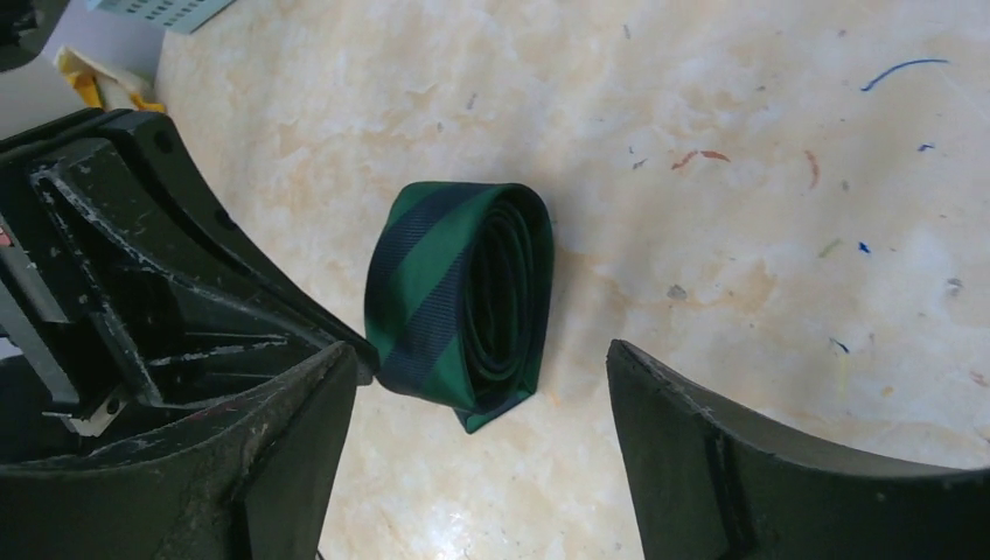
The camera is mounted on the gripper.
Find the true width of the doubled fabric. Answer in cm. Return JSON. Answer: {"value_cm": 8.4}
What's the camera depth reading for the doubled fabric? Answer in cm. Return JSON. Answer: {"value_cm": 19.6}
